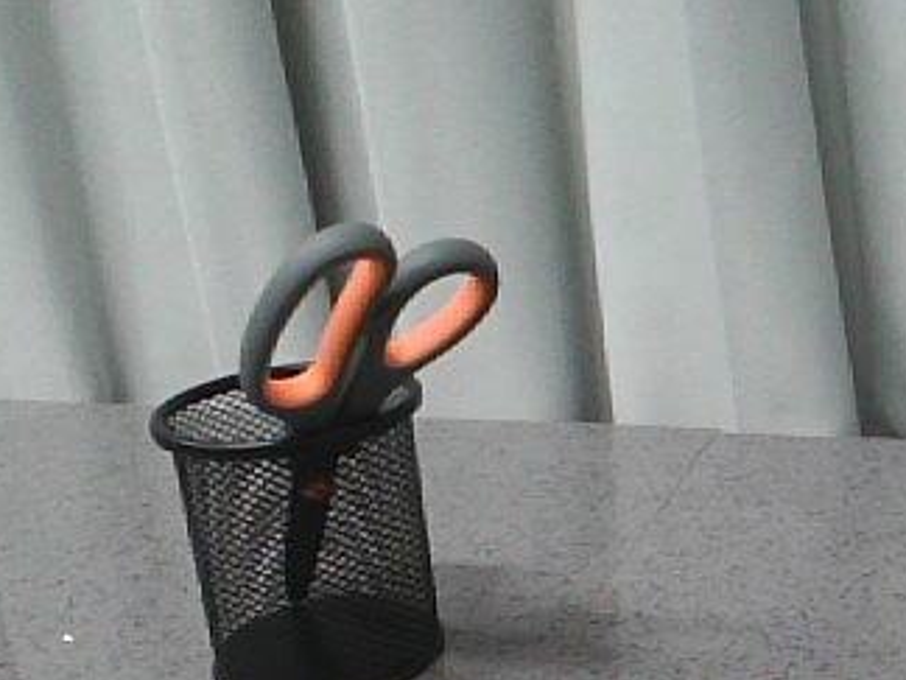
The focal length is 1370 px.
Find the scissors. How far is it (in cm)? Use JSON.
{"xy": [367, 362], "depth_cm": 41.6}
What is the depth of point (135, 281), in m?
0.802
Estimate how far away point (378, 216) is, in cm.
71.2
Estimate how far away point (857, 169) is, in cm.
65.9
